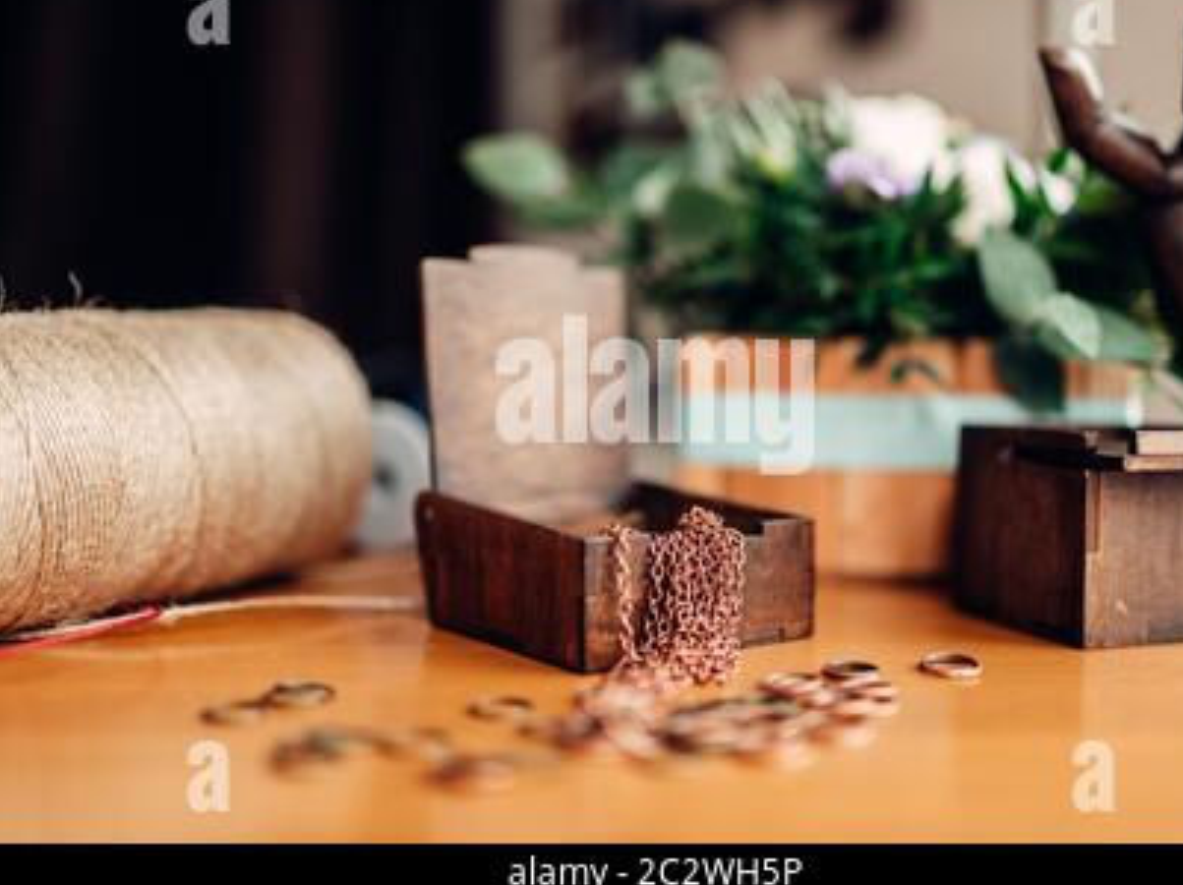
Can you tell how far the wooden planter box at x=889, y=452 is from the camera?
78.3 cm
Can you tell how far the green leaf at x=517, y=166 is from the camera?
93.3 cm
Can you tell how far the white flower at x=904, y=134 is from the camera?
81.1 cm
